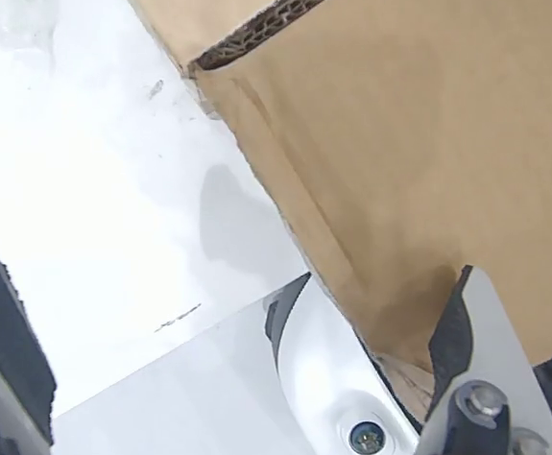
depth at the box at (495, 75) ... 12.6cm
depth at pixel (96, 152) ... 27.8cm
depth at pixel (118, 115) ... 27.6cm
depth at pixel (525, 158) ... 12.4cm
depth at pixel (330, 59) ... 13.6cm
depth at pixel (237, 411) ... 96.7cm
